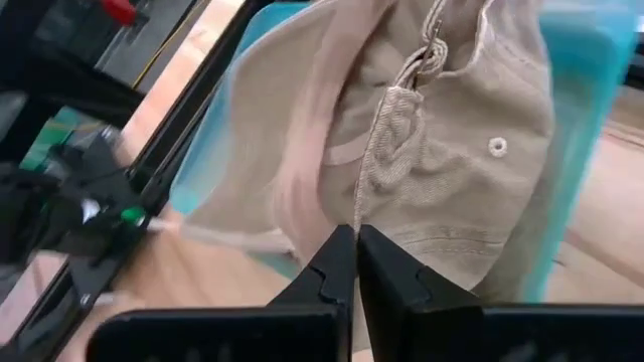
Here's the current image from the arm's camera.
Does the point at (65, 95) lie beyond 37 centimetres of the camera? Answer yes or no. Yes.
